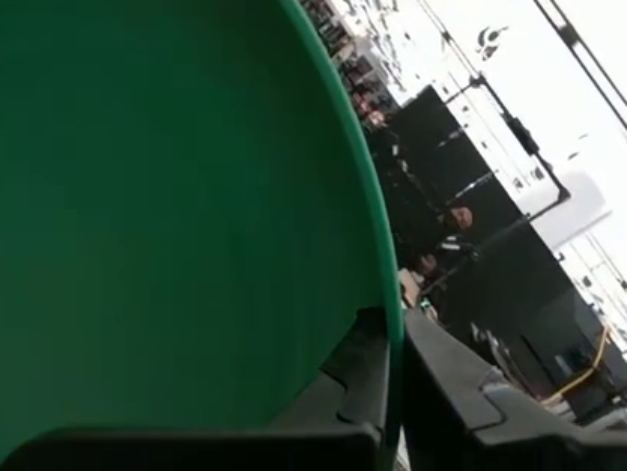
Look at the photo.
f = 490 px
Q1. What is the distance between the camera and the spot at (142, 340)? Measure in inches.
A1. I'd estimate 5.6 inches.

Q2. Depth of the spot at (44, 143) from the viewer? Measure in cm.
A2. Maybe 14.0 centimeters.

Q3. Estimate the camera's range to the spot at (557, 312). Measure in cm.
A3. It's about 247.0 centimeters away.

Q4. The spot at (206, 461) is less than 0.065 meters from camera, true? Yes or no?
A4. yes

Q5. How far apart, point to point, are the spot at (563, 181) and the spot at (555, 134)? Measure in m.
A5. roughly 0.304 meters

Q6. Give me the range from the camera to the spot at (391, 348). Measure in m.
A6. That's 0.085 meters.

